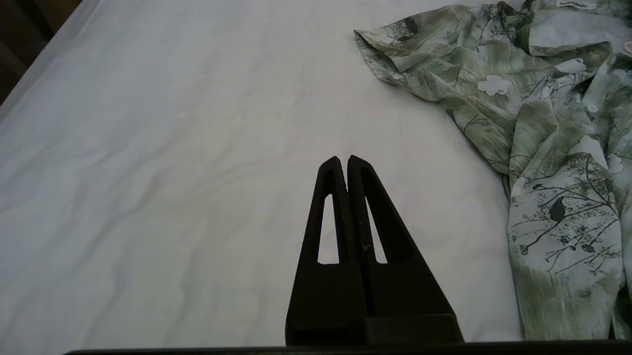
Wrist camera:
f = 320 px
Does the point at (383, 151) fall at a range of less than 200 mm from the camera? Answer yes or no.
No.

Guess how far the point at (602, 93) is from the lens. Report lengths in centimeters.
39.8

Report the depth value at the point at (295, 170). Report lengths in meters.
0.347

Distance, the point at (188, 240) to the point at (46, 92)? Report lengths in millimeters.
268

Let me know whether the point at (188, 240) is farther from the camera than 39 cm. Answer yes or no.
No.

